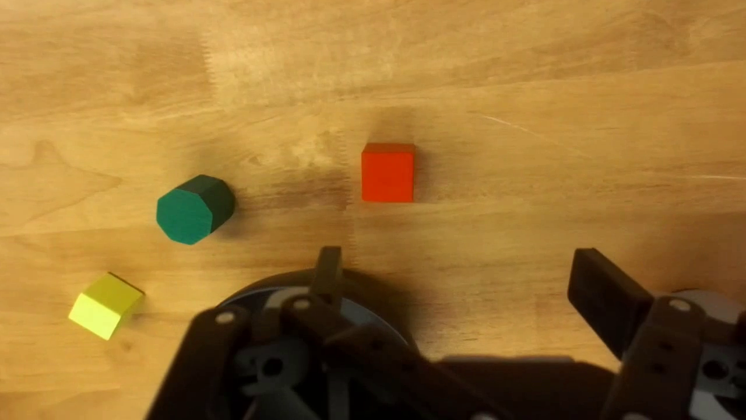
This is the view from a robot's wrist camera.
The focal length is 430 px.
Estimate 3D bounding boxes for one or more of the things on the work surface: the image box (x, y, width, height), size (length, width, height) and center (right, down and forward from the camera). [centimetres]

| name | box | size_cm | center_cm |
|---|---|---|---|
| green octagonal block | [156, 174, 79, 70] | [3.9, 3.6, 3.8] | [-11.9, -0.3, 29.5] |
| yellow block | [69, 273, 75, 67] | [3.7, 3.5, 2.8] | [-20.6, 7.3, 33.6] |

